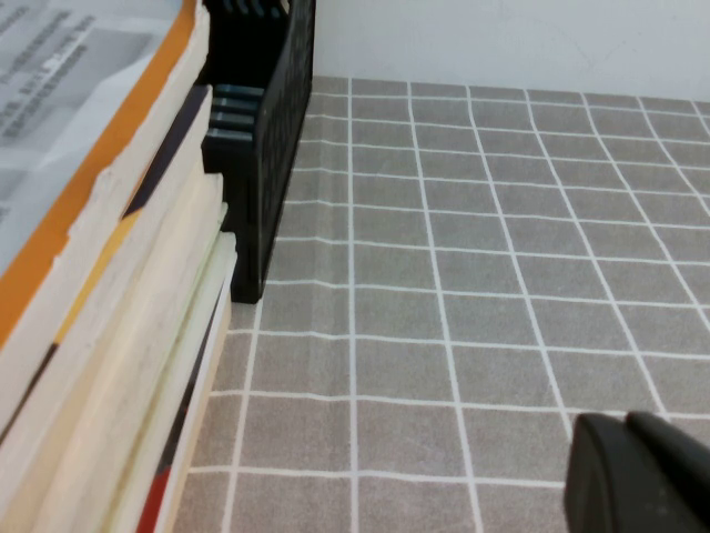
Taking pixel (191, 426) as the reference, how far behind it is pixel (568, 32) in depth?
a: 138 millimeters
b: 302 millimeters
=> b
How far back from the lens is pixel (82, 88)?
a: 192 millimeters
b: 347 millimeters
=> a
Which is farther from the spot the photo was taken from, pixel (21, 109) or the stand at pixel (266, 143)?
a: pixel (21, 109)
b: the stand at pixel (266, 143)
=> b
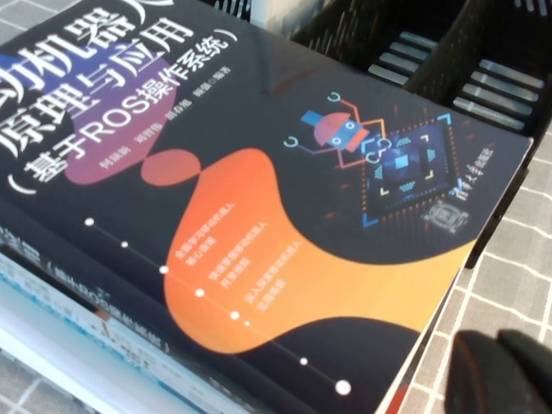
How far back from the lens is the top book at pixel (246, 196)?
a: 237 millimeters
b: 452 millimeters
c: 859 millimeters
=> a
Which is farther from the spot the photo was taken from, pixel (130, 349) or pixel (136, 304)?
a: pixel (136, 304)
b: pixel (130, 349)
=> b
